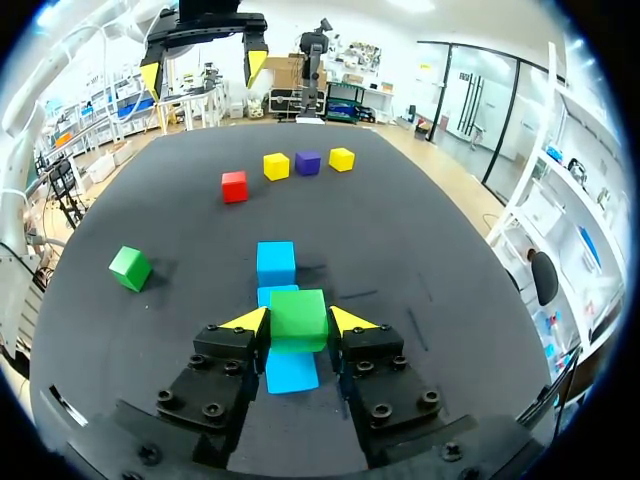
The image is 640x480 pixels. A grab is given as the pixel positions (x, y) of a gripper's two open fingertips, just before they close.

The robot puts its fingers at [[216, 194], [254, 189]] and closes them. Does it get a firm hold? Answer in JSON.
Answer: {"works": true}

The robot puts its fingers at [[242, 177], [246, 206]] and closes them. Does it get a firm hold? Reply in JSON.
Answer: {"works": true}

